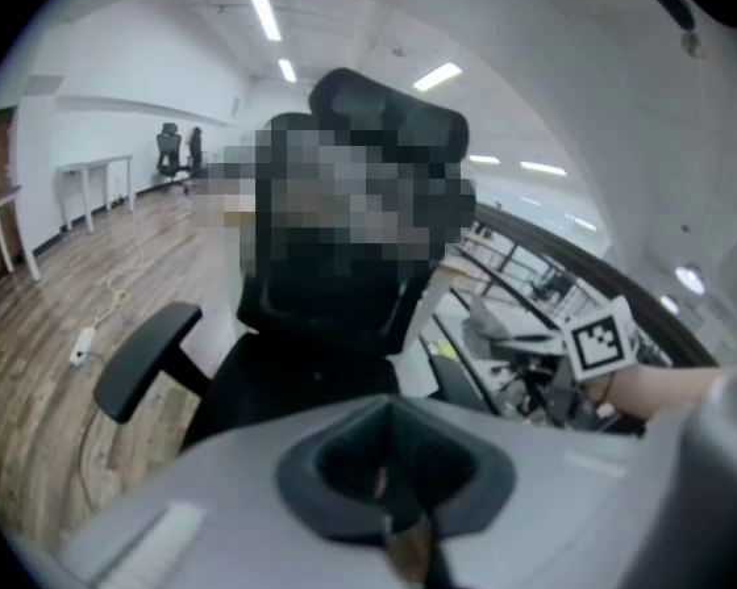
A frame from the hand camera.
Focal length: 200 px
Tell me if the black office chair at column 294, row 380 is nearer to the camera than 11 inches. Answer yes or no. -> No.
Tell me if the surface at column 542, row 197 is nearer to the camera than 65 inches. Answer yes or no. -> No.
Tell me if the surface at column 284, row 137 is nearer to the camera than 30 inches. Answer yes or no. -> Yes.
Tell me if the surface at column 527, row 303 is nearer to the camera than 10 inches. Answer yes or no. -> No.
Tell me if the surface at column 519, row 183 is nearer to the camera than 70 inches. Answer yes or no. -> No.
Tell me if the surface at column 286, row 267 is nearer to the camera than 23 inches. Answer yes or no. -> Yes.
